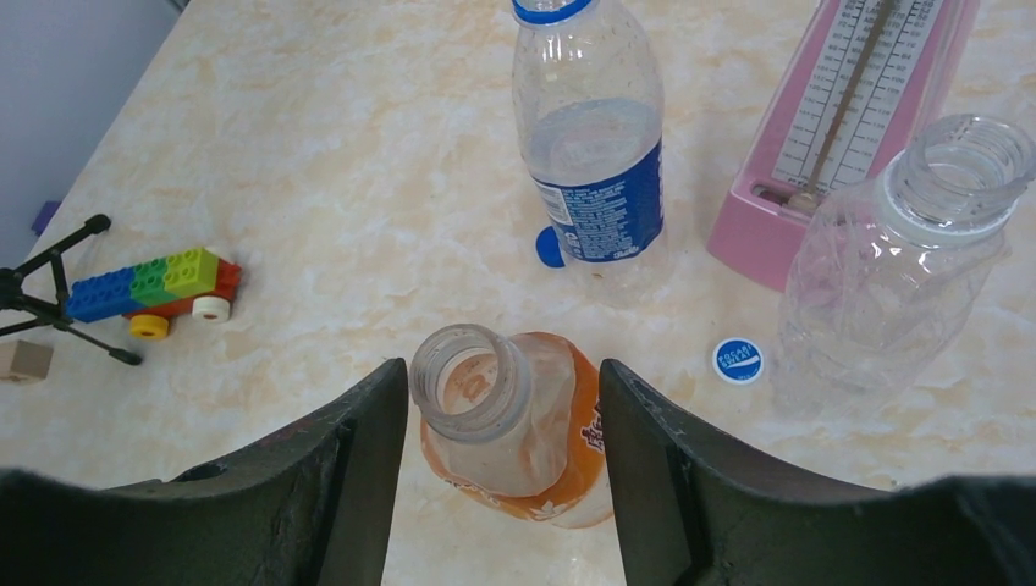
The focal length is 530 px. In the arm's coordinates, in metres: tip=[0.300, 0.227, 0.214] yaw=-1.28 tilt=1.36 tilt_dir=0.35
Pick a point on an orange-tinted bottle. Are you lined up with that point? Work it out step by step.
Orange-tinted bottle: pixel (501, 390)
Where the gripper would land, going straight down: (504, 369)
Gap right in the picture ~ 0.003 m
Gap up in the picture ~ -0.010 m
Picture right, in the arm's axes = (cos(yaw), sin(yaw)) = (cos(-1.28), sin(-1.28)) = (0.287, -0.958)
Picture up, in the arm's axes = (-sin(yaw), cos(yaw)) = (0.958, 0.287)
Move = gap right * picture right + gap up * picture up = 0.003 * (0.287, -0.958) + (-0.010) * (0.958, 0.287) = (-0.009, -0.006) m
New position = tip + move = (0.300, 0.227) + (-0.009, -0.006) = (0.291, 0.221) m
Distance to move = sqrt((-0.009)**2 + (-0.006)**2) = 0.011 m
Lined up (within 0.02 m)? 0.011 < 0.02, so yes
